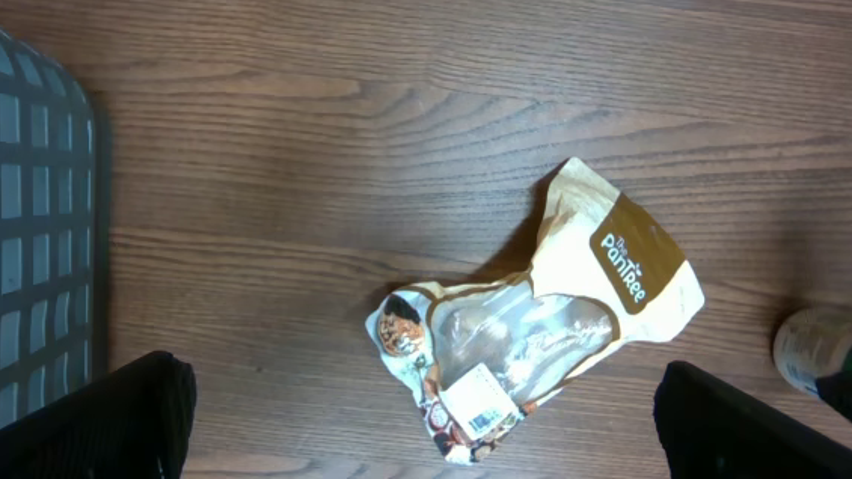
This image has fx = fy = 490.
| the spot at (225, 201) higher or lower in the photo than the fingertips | higher |
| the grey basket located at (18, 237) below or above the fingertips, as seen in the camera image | above |
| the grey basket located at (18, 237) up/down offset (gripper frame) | down 44 millimeters |
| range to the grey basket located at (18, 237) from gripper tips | 243 millimeters |
